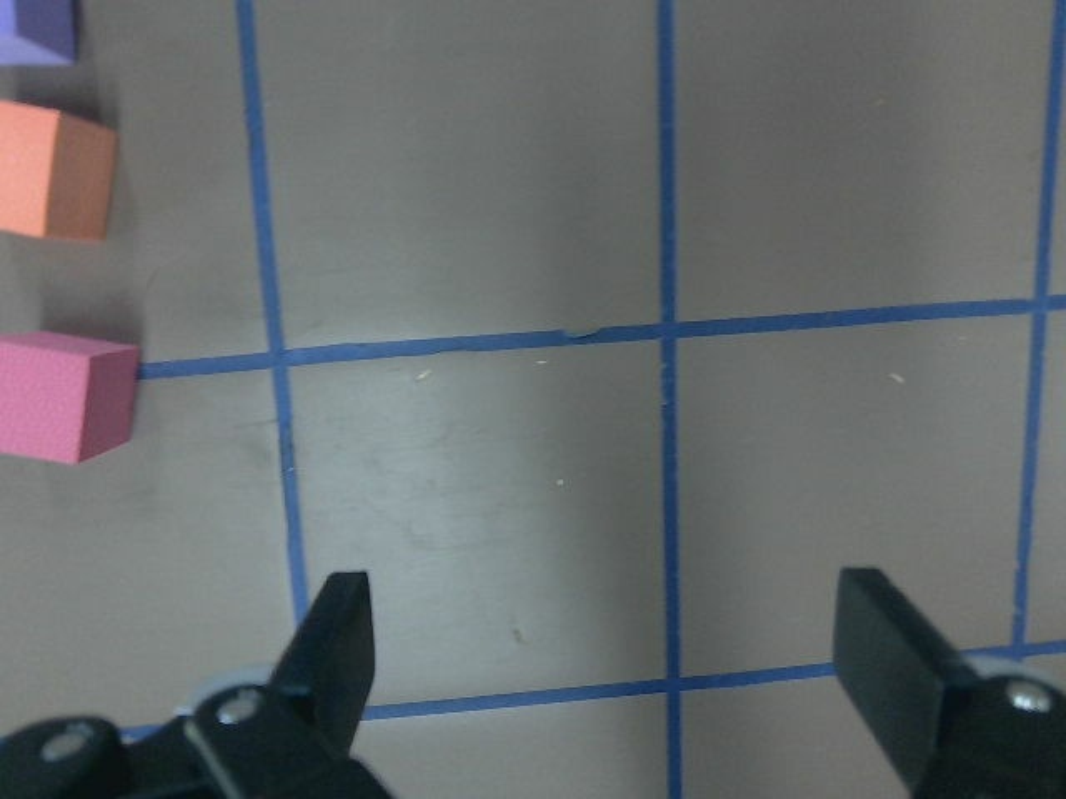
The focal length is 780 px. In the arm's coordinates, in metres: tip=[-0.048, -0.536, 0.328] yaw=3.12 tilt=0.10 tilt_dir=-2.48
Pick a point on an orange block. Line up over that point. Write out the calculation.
Orange block: pixel (57, 157)
Where the gripper would land: (535, 383)
Error right in the picture: about -0.246 m
Error up in the picture: about 0.132 m
Picture right, in the arm's axes = (cos(yaw), sin(yaw)) = (cos(3.12), sin(3.12)) = (-1.000, 0.022)
Picture up, in the arm's axes = (-sin(yaw), cos(yaw)) = (-0.022, -1.000)
Move = error right * picture right + error up * picture up = -0.246 * (-1.000, 0.022) + 0.132 * (-0.022, -1.000) = (0.243, -0.137) m
Target = tip + move = (-0.048, -0.536) + (0.243, -0.137) = (0.195, -0.673) m
Distance to move = sqrt(0.243^2 + (-0.137)^2) = 0.279 m
Lined up before moving (within 0.02 m)? 0.279 >= 0.02, so no
